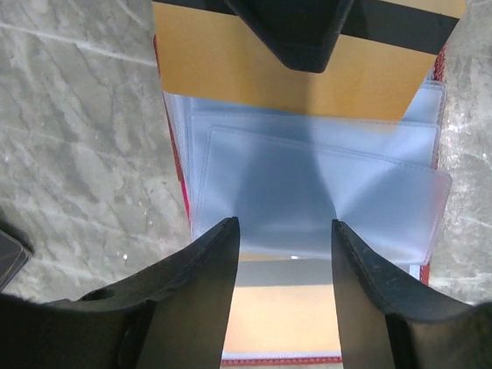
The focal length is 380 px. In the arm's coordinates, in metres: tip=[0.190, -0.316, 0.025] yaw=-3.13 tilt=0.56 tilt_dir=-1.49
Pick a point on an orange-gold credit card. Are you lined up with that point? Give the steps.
Orange-gold credit card: at (220, 65)
Spot straight below the gripper: (286, 218)
Error right in the picture ~ -0.019 m
Error up in the picture ~ 0.061 m
Picture right, in the arm's axes = (cos(yaw), sin(yaw)) = (cos(-3.13), sin(-3.13)) = (-1.000, -0.012)
Picture up, in the arm's axes = (-sin(yaw), cos(yaw)) = (0.012, -1.000)
Move = error right * picture right + error up * picture up = -0.019 * (-1.000, -0.012) + 0.061 * (0.012, -1.000) = (0.020, -0.061) m
Goal = tip + move = (0.190, -0.316) + (0.020, -0.061) = (0.210, -0.377) m
Length of the move = sqrt(0.020**2 + (-0.061)**2) = 0.064 m
Lined up (within 0.02 m)? 0.064 >= 0.02, so no
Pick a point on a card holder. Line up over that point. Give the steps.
Card holder: at (281, 183)
Spot straight below the gripper: (286, 218)
Error right in the picture ~ -0.002 m
Error up in the picture ~ 0.015 m
Picture right, in the arm's axes = (cos(yaw), sin(yaw)) = (cos(-3.13), sin(-3.13)) = (-1.000, -0.012)
Picture up, in the arm's axes = (-sin(yaw), cos(yaw)) = (0.012, -1.000)
Move = error right * picture right + error up * picture up = -0.002 * (-1.000, -0.012) + 0.015 * (0.012, -1.000) = (0.002, -0.015) m
Goal = tip + move = (0.190, -0.316) + (0.002, -0.015) = (0.192, -0.331) m
Length of the move = sqrt(0.002**2 + (-0.015)**2) = 0.015 m
Already lined up (within 0.02 m)? 0.015 < 0.02, so yes
